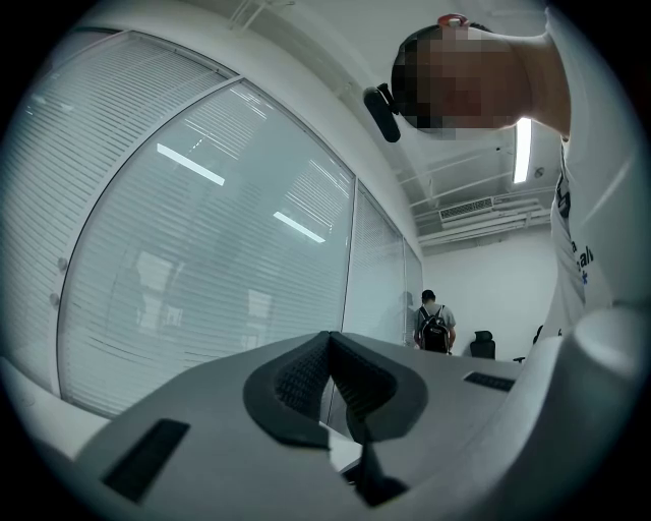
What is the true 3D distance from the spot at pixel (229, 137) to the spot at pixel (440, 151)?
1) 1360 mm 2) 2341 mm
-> 2
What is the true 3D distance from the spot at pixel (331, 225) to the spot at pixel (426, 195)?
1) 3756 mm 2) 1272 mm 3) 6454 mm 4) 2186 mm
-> 4
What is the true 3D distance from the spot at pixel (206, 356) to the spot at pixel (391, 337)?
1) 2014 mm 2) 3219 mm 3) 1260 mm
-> 3
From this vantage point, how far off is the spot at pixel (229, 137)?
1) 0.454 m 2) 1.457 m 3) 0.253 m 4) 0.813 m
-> 1
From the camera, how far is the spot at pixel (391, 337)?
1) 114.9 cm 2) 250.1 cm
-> 1
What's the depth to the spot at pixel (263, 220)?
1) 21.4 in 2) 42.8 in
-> 1
